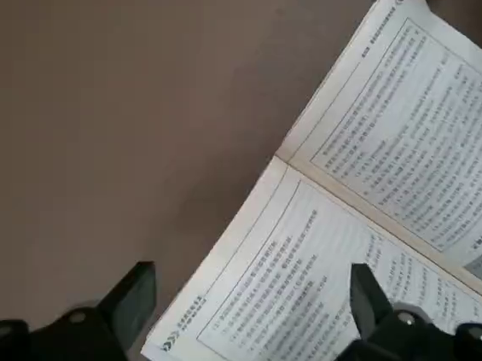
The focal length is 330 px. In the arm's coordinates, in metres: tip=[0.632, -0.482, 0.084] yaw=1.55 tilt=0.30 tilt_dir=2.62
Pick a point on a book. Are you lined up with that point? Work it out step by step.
Book: pixel (406, 172)
Where the gripper would land: (249, 254)
Error right in the image ≈ 0.109 m
Error up in the image ≈ 0.052 m
Image right, in the arm's axes = (cos(yaw), sin(yaw)) = (cos(1.55), sin(1.55)) = (0.021, 1.000)
Image up, in the arm's axes = (-sin(yaw), cos(yaw)) = (-1.000, 0.021)
Move = error right * image right + error up * image up = 0.109 * (0.021, 1.000) + 0.052 * (-1.000, 0.021) = (-0.050, 0.110) m
Target = tip + move = (0.632, -0.482) + (-0.050, 0.110) = (0.582, -0.372) m
Distance to move = sqrt((-0.050)^2 + 0.110^2) = 0.121 m
Lined up (within 0.02 m)? 0.121 >= 0.02, so no
